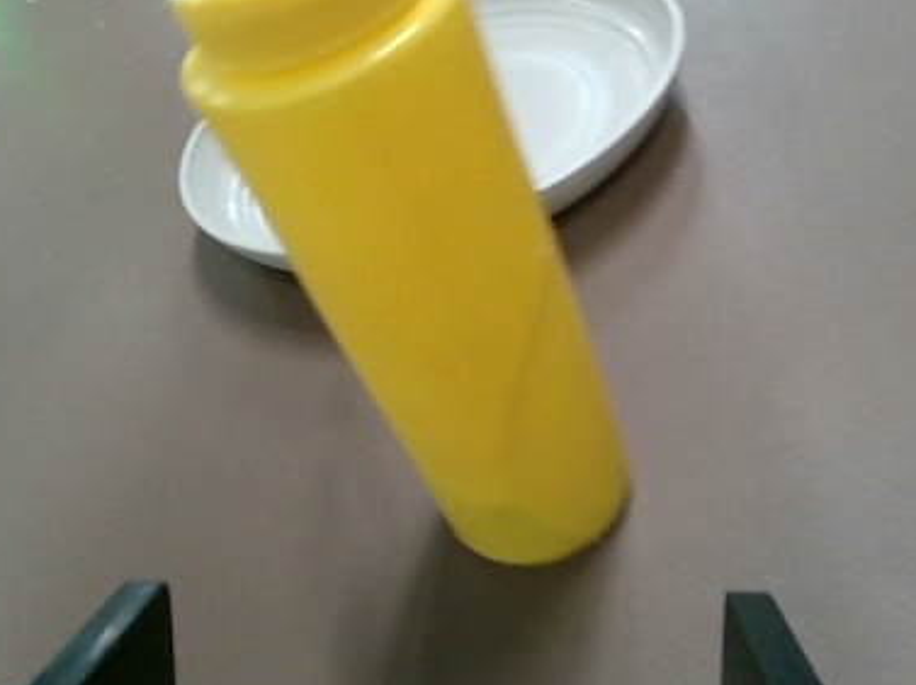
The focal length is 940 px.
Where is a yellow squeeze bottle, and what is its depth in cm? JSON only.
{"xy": [336, 71], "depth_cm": 13.2}
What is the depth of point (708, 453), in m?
0.229
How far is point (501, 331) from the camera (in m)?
0.170
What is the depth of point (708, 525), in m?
0.215
